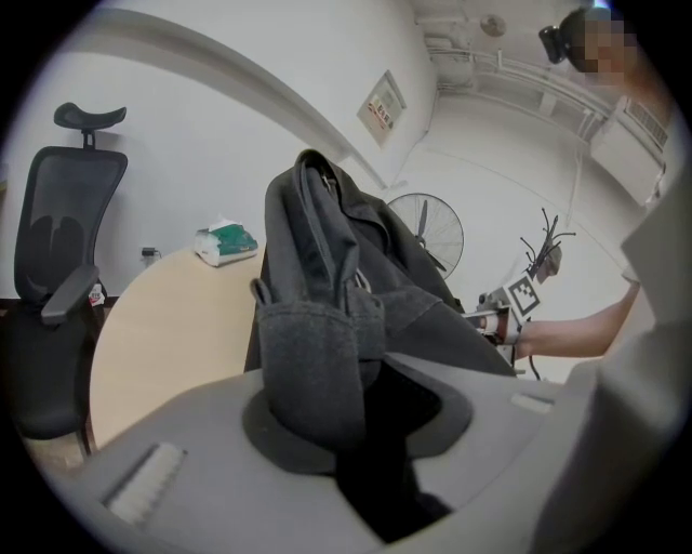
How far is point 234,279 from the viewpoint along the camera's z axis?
1.020ft

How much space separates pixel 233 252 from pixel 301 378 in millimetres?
395

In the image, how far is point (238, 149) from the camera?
667mm

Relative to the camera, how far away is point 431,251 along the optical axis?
1.221m

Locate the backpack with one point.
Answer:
(346,250)

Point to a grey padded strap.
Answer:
[315,369]

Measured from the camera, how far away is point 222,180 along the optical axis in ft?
2.300

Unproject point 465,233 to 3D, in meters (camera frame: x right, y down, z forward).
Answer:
(1.123, -0.408, 1.352)

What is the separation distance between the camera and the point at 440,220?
1.111m

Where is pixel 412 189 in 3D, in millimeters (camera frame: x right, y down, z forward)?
(676, -911, 1555)

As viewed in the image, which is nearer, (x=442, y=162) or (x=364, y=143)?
(x=364, y=143)

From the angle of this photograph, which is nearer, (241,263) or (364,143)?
(241,263)

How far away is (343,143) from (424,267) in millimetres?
1299

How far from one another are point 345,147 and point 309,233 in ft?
4.589

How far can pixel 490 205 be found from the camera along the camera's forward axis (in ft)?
4.023

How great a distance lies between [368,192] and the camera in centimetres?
151.9

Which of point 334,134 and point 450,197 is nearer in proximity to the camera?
point 334,134

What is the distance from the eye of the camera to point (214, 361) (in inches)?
6.01

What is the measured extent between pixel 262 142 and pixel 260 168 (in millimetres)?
158
